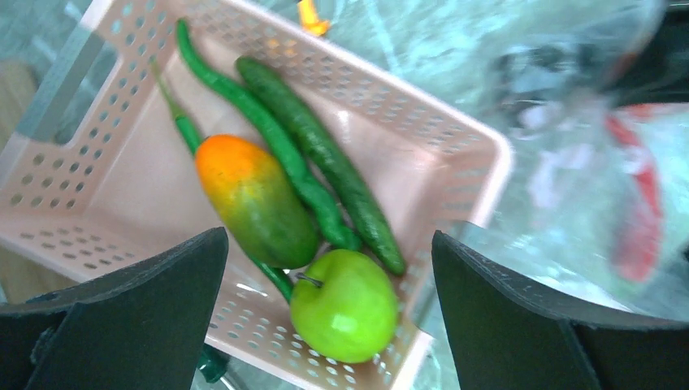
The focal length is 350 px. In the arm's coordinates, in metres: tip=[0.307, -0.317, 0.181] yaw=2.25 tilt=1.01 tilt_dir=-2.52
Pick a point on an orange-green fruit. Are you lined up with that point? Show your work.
Orange-green fruit: at (247, 187)
Spot straight below the gripper: (320, 238)
Gap right in the image ≈ -0.053 m
Gap up in the image ≈ 0.035 m
Image right, in the arm's axes = (cos(yaw), sin(yaw)) = (cos(2.25), sin(2.25)) = (-0.628, 0.778)
Image up, in the arm's axes = (-sin(yaw), cos(yaw)) = (-0.778, -0.628)
Move = gap right × image right + gap up × image up = -0.053 × (-0.628, 0.778) + 0.035 × (-0.778, -0.628) = (0.006, -0.063) m
New position = tip + move = (0.307, -0.317) + (0.006, -0.063) = (0.313, -0.380) m
Length of the move = √(0.006² + (-0.063)²) = 0.063 m
Lined up (within 0.02 m)? 0.063 ≥ 0.02, so no
